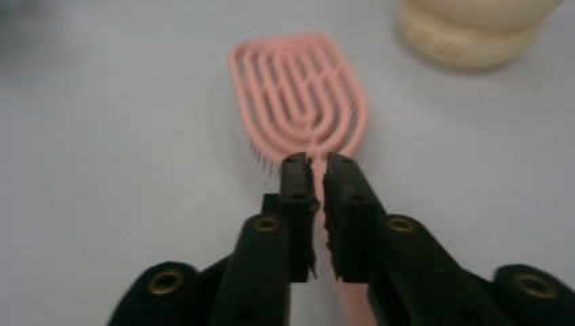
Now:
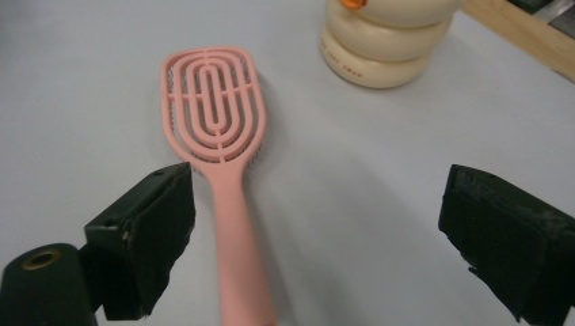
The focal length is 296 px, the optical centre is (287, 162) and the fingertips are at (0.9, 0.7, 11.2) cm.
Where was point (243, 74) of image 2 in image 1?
[327, 59]
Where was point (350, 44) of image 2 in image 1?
[451, 11]
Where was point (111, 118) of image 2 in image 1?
[167, 125]
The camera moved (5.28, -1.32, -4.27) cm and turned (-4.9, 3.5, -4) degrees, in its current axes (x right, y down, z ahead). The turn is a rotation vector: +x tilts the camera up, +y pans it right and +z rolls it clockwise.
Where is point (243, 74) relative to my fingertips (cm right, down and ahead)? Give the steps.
Match in image 1: (327, 59)
Lens distortion: small
With the camera's turn undone = (327, 59) rotated by (4.9, -3.5, 4) degrees = (318, 33)
Shift in x = 318 - 243 = 75 px
Pixels from centre = 318 - 287 = 31 px
Depth = (focal length · move right - pixels from centre · move ahead) / shift = (296 · 5.28 - 31 · (-4.27)) / 75 = (1562.88 - (-132.37)) / 75 = 1695.25 / 75 = 22.6 cm
Right of the camera = (x - centre x) · depth / focal length = (243 - 287) · 22.6 / 296 = -3.4 cm
Down from the camera = (y - centre y) · depth / focal length = (74 - 162) · 22.6 / 296 = -6.7 cm
From the fingertips = (right, down, depth) - fingertips = (-3.4, -6.7, 22.6) - (0.9, 0.7, 11.2) = (-4.3, -7.4, 11.4) cm
Between the fingers? no
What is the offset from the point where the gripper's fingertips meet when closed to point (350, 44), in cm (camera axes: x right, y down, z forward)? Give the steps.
Match in image 1: (451, 11)
Lens distortion: small
With the camera's turn undone = (451, 11) rotated by (4.9, -3.5, 4) degrees = (446, -5)
Shift in x = 446 - 350 = 96 px
Pixels from centre = 446 - 287 = 159 px
Depth = (focal length · move right - pixels from centre · move ahead) / shift = (296 · 5.28 - 159 · (-4.27)) / 96 = (1562.88 - (-678.93)) / 96 = 2241.81 / 96 = 23.4 cm
Right of the camera = (x - centre x) · depth / focal length = (350 - 287) · 23.4 / 296 = 5.0 cm
Down from the camera = (y - centre y) · depth / focal length = (44 - 162) · 23.4 / 296 = -9.3 cm
From the fingertips = (right, down, depth) - fingertips = (5.0, -9.3, 23.4) - (0.9, 0.7, 11.2) = (4.1, -10.0, 12.2) cm
Between the fingers? no
